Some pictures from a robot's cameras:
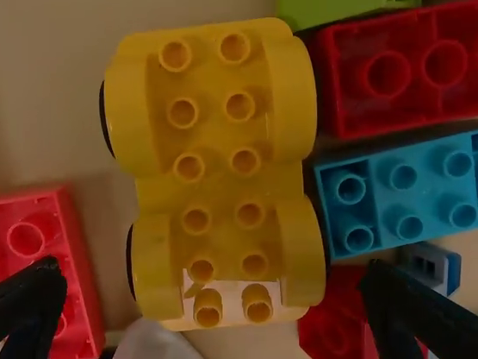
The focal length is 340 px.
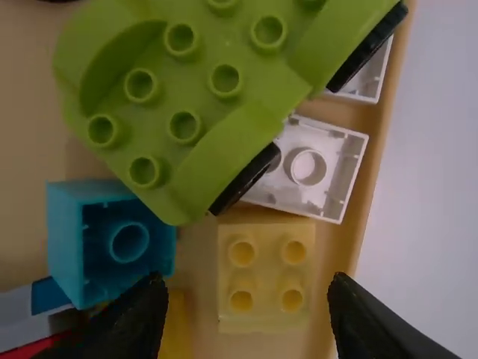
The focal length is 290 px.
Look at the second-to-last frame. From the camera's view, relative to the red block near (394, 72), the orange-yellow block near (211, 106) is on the left.
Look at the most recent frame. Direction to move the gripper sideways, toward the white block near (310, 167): right.
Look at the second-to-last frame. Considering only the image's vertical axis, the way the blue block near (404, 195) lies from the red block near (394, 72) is down.
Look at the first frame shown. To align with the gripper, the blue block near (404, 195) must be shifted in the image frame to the left.
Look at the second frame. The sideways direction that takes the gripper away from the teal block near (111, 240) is right.
